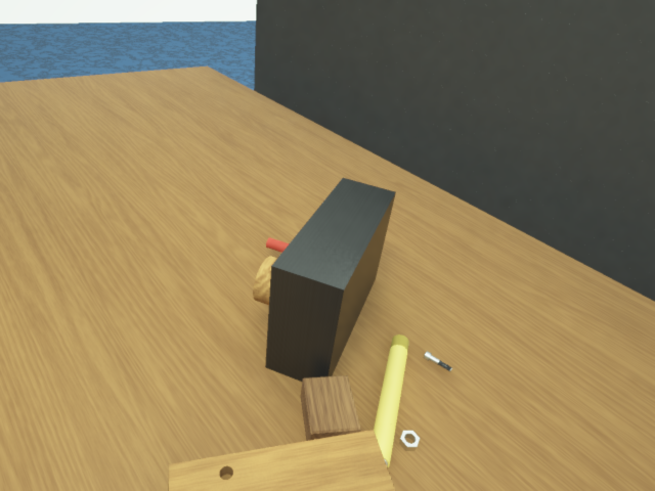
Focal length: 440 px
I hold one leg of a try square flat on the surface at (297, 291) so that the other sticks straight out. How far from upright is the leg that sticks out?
90°

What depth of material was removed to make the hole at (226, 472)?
0.009 meters

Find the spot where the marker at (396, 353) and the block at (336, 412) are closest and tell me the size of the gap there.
0.010 meters

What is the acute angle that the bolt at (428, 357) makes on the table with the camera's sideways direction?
36°

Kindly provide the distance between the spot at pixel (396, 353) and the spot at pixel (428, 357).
0.035 meters

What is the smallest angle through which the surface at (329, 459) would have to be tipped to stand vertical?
90°

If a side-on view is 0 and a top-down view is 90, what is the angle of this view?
35°

